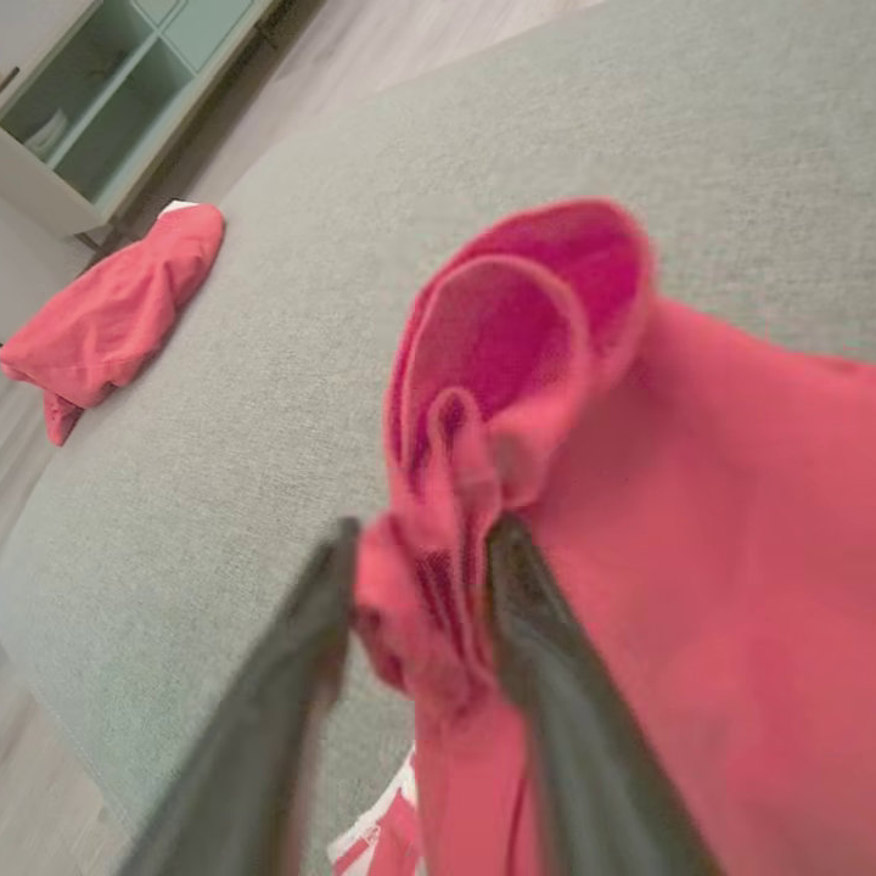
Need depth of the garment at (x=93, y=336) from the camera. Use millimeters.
roughly 405 mm
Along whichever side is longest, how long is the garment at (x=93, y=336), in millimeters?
roughly 182 mm
